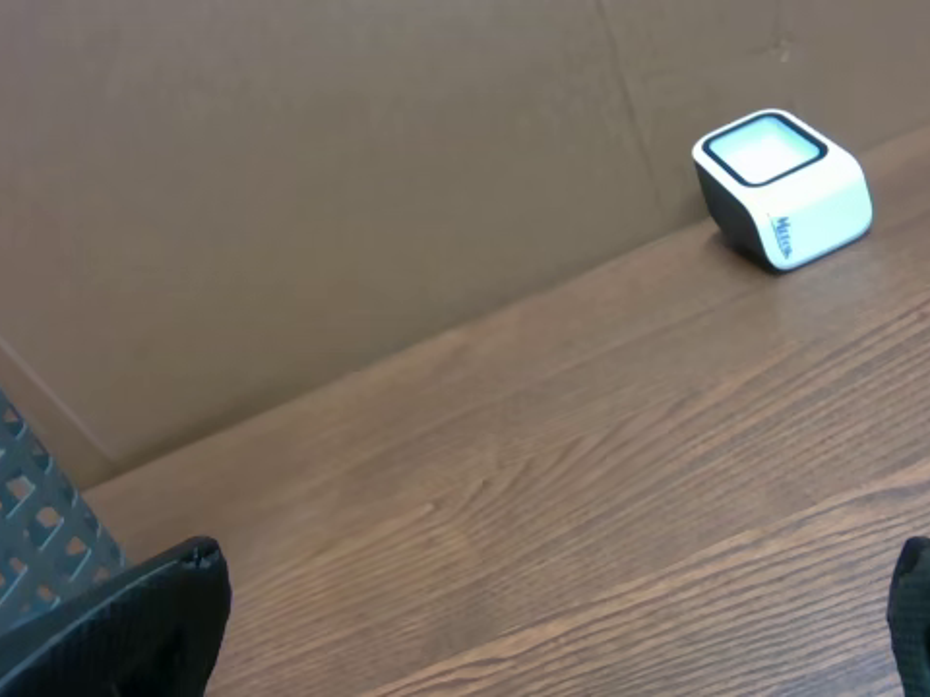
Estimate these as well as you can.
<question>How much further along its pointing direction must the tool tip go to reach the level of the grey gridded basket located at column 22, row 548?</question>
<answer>15.7 cm</answer>
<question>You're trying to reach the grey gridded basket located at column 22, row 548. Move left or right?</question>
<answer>left</answer>
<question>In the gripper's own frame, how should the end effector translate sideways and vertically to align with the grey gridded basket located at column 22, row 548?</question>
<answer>left 25.3 cm / down 14.7 cm</answer>
